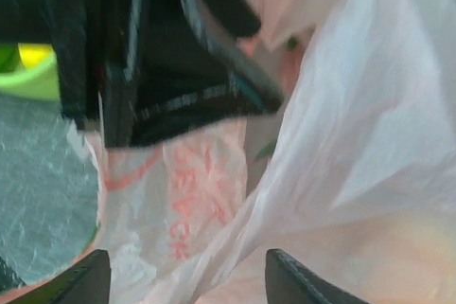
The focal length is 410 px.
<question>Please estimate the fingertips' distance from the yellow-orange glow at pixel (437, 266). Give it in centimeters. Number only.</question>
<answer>16.6</answer>
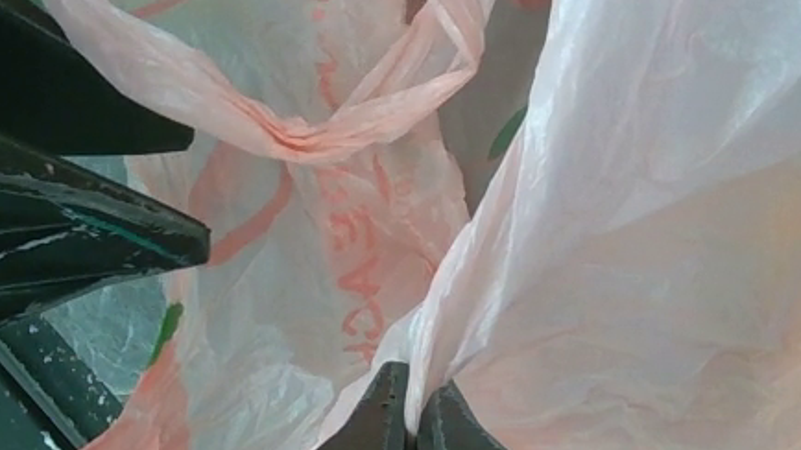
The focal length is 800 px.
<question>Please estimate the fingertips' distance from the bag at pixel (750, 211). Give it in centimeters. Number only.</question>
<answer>11.7</answer>
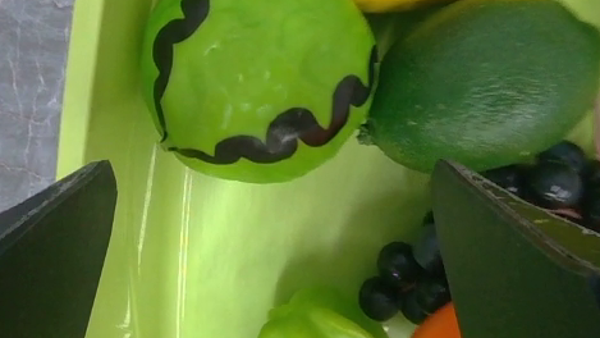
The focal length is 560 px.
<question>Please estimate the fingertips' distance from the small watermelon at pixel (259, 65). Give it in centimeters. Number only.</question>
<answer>3.2</answer>
